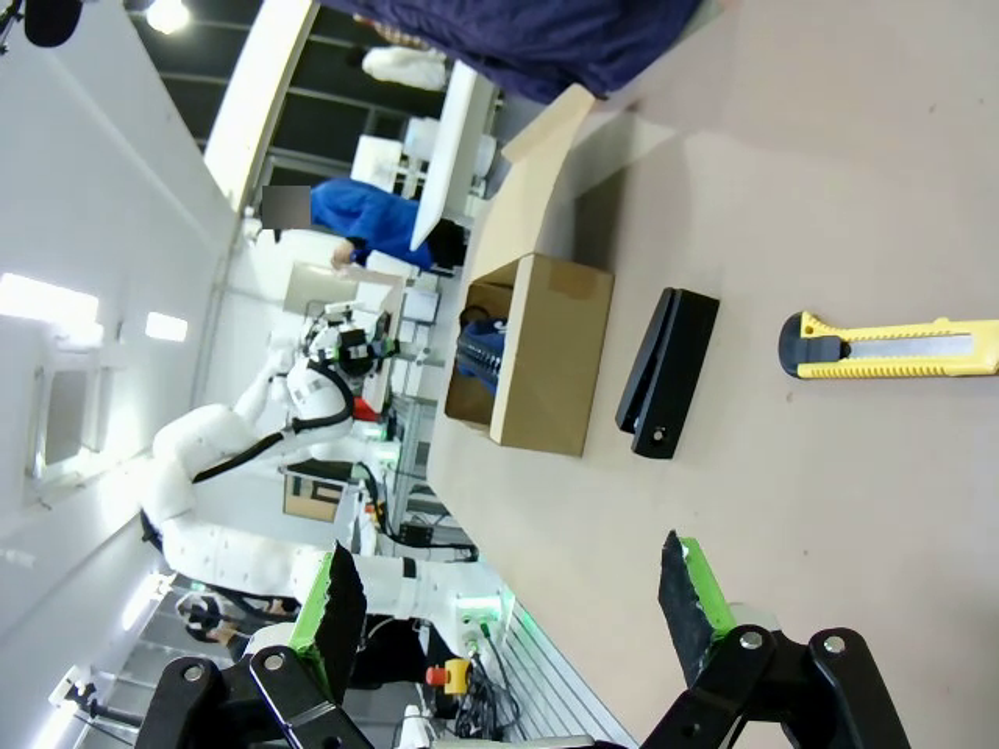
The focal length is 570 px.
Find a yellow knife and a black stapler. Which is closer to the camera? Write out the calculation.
Yellow knife: at (890, 348), depth ≈ 22.9 cm
Black stapler: at (670, 373), depth ≈ 38.8 cm
Compare the depths: 22.9 < 38.8
Answer: yellow knife
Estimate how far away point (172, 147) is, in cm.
328.0
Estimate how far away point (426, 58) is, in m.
5.031
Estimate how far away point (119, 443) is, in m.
3.425
